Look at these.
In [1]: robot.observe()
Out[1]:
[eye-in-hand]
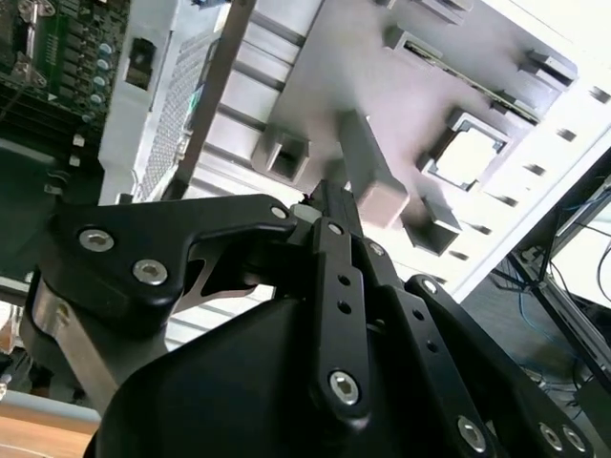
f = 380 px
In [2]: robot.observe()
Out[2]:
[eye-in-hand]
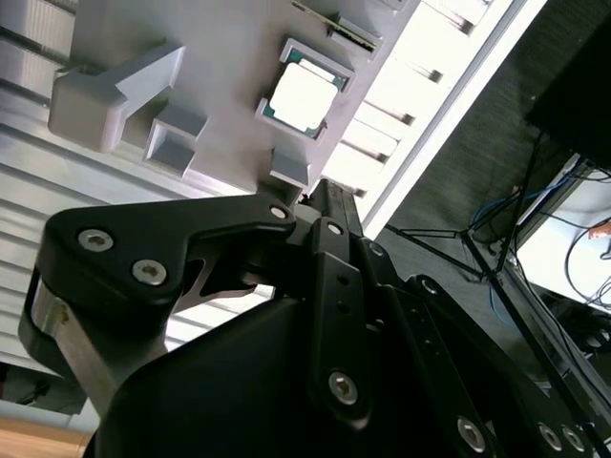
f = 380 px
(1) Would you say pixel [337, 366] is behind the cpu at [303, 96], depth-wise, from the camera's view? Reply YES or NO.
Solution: NO
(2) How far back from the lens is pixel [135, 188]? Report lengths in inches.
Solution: 14.0 inches
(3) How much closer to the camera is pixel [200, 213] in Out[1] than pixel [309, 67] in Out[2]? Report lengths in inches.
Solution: 7.2 inches
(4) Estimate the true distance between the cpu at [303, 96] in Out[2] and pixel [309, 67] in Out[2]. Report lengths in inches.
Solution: 0.9 inches
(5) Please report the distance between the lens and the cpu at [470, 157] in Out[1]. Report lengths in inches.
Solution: 13.4 inches
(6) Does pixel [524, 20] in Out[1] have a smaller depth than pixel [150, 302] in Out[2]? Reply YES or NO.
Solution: NO
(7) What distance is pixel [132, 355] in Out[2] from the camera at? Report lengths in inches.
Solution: 2.7 inches
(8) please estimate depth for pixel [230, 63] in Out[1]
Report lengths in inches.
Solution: 11.7 inches
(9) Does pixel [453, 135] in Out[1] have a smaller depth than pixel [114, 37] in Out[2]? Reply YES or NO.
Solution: NO
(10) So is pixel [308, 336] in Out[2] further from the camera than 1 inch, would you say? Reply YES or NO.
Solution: YES
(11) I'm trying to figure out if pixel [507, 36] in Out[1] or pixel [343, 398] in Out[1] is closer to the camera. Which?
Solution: pixel [343, 398] in Out[1]
